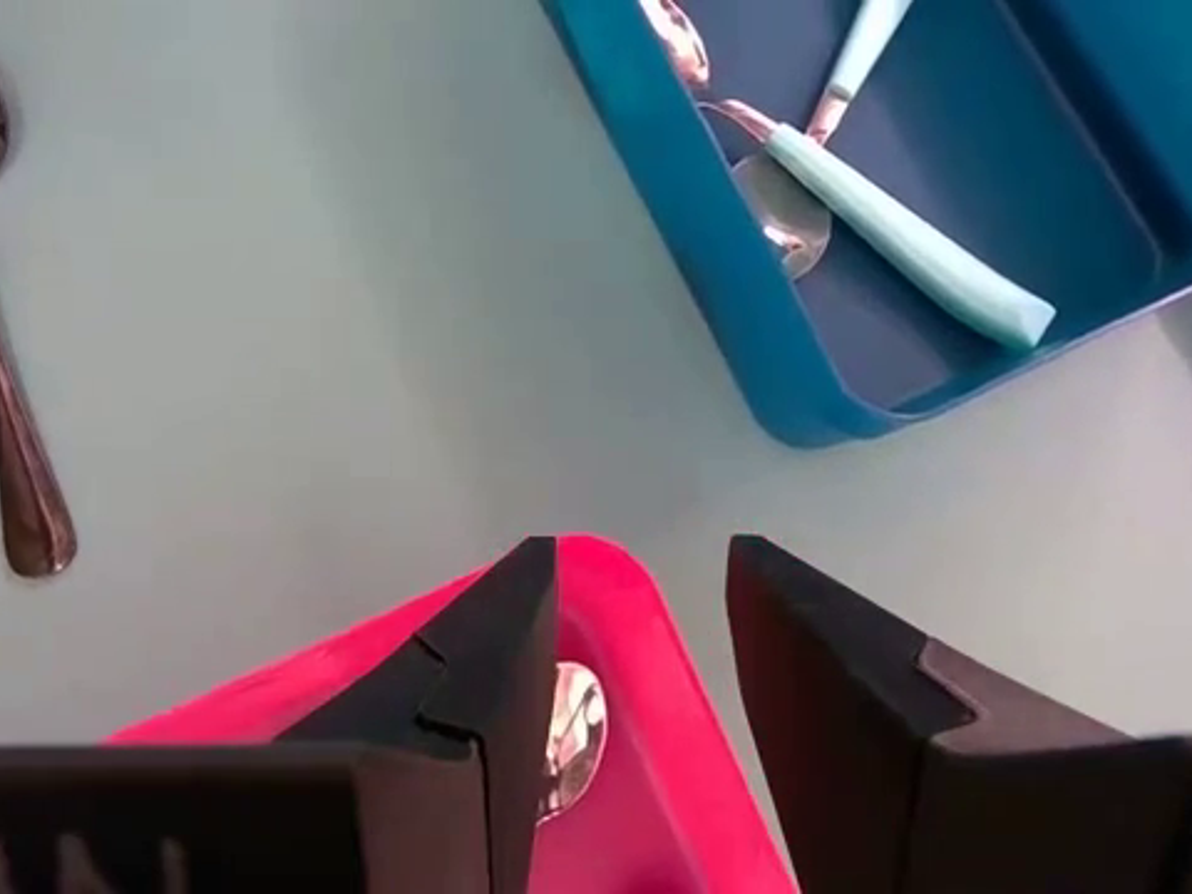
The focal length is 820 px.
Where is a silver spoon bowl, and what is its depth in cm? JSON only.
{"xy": [574, 721], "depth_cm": 21.7}
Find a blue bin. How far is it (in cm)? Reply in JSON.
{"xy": [1185, 224], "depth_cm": 28.2}
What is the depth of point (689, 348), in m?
0.260
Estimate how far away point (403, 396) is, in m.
0.244
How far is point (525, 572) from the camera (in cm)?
9.2
